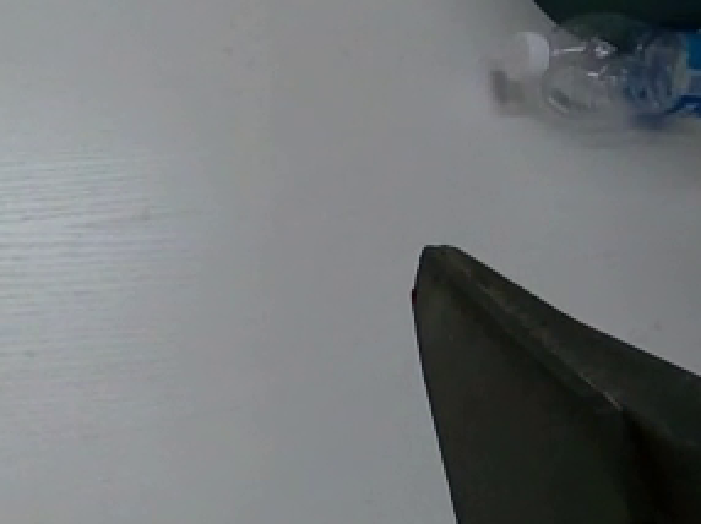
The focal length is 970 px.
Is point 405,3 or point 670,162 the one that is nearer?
point 405,3

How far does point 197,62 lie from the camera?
0.56m

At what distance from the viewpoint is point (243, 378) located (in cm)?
51.5

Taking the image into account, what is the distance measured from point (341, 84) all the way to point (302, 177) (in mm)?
71

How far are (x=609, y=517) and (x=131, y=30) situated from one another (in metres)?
0.51

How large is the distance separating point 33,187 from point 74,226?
0.102ft

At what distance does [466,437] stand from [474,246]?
0.47 meters

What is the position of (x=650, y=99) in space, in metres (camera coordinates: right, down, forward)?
(0.190, -0.106, 0.651)

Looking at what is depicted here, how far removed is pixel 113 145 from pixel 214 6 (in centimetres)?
11.7

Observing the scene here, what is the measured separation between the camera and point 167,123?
1.768 ft

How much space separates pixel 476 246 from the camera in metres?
0.60

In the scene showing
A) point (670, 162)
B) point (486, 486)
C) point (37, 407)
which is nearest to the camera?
point (486, 486)

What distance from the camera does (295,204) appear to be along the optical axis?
21.97 inches

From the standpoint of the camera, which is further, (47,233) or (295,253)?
(295,253)

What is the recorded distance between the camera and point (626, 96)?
0.66 meters

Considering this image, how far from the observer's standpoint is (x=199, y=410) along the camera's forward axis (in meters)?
0.50

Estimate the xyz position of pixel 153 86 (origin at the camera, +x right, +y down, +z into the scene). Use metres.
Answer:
(-0.113, -0.101, 0.541)

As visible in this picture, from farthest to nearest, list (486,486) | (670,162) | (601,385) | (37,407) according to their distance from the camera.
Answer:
1. (670,162)
2. (37,407)
3. (486,486)
4. (601,385)

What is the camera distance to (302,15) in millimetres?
599

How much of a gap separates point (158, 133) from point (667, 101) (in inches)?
12.93

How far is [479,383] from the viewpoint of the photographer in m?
0.12

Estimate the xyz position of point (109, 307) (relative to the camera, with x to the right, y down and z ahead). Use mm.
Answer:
(-126, 24, 495)

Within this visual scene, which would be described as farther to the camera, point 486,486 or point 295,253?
point 295,253
